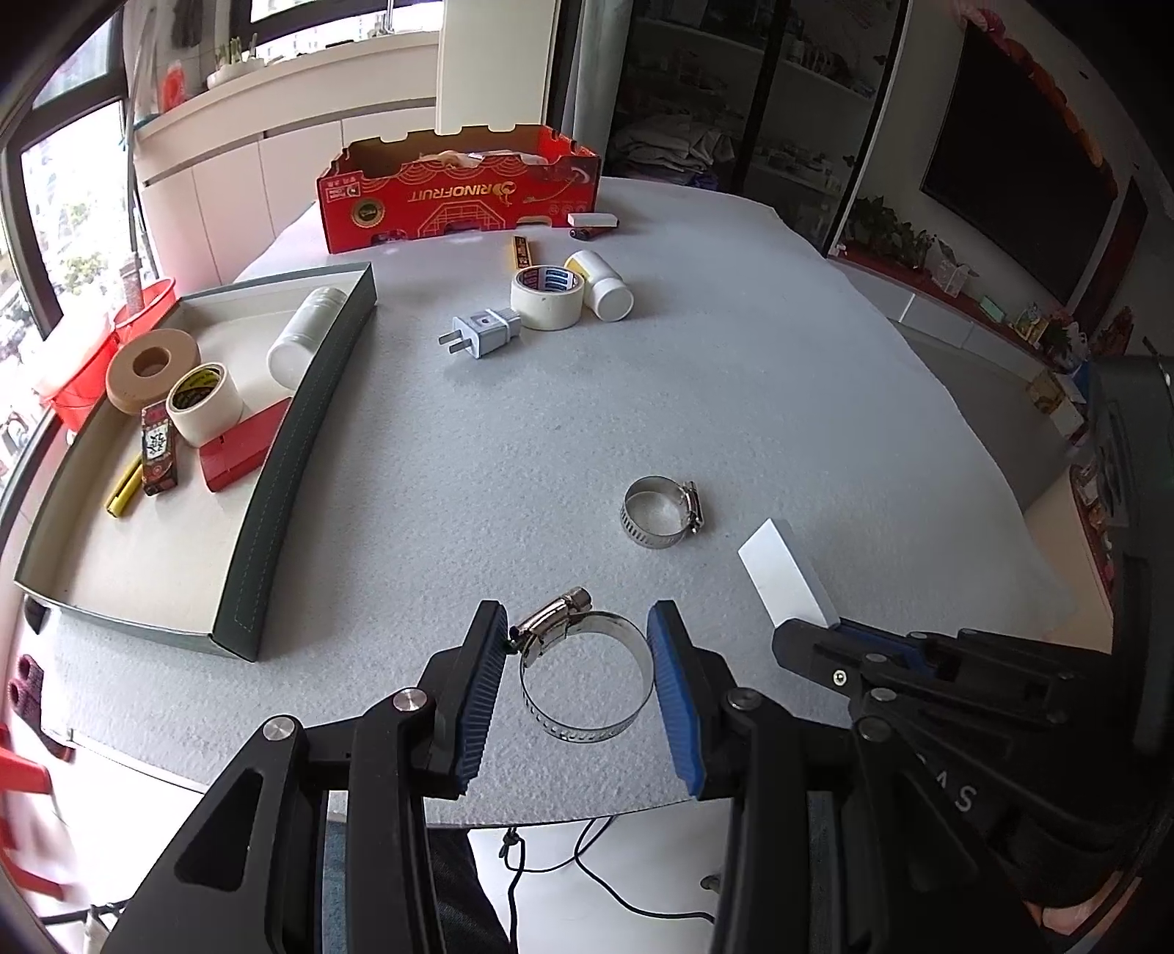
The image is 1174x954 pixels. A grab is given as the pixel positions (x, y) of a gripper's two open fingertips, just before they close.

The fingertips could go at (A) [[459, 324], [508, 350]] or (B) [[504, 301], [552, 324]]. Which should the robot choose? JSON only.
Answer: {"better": "A", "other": "misses"}

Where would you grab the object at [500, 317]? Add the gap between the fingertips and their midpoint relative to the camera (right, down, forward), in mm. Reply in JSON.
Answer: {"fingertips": [[442, 322], [518, 357]], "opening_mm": 70, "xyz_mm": [-66, -108, 284]}

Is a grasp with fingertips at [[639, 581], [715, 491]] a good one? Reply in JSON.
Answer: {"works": false, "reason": "slips"}

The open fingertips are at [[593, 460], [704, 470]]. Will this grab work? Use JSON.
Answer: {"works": false, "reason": "misses"}

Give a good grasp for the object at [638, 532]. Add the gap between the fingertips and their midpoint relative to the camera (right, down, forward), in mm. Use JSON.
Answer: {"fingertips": [[605, 488], [718, 542]], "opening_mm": 62, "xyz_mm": [42, 7, 219]}

